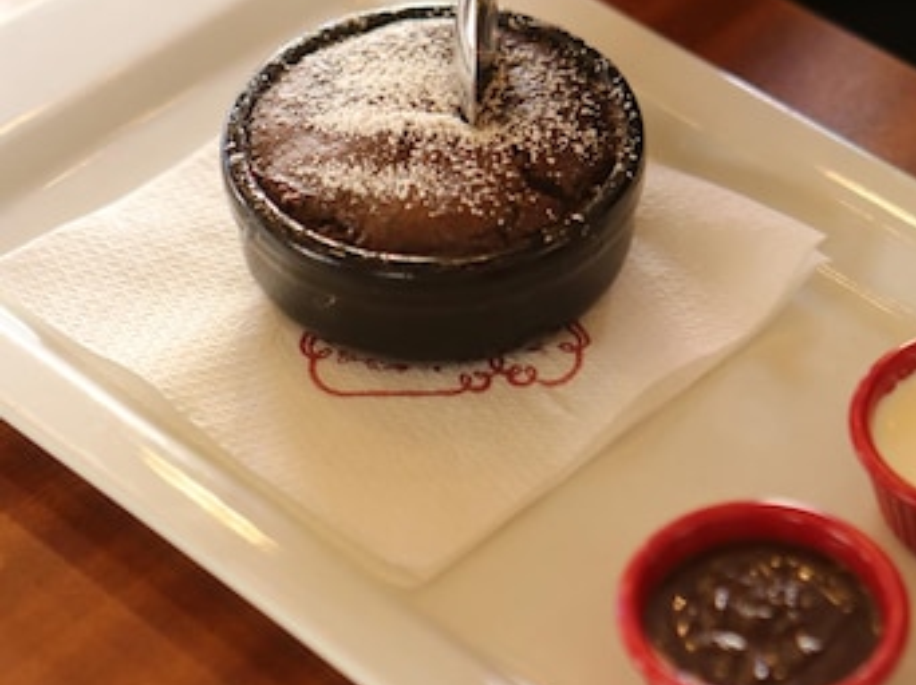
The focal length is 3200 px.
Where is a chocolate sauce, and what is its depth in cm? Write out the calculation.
Position in the image: (764, 619)
Edges: (646, 611), (879, 624)
Apparent span = sqrt((879 - 646)^2 + (624 - 611)^2) = 233 px
Physical span: about 4.5 cm
Distance from the camera = focal length * physical span / apparent span = 3200 * 4.5 / 233 = 61.8 cm
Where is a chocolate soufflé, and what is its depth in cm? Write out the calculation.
Position in the image: (432, 183)
Edges: (229, 177), (636, 188)
Apparent span = sqrt((636 - 229)^2 + (188 - 177)^2) = 407 px
Physical span: about 8.7 cm
Distance from the camera = focal length * physical span / apparent span = 3200 * 8.7 / 407 = 68.4 cm
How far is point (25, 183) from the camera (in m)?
0.75
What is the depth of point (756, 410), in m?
0.69
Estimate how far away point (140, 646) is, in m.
0.65
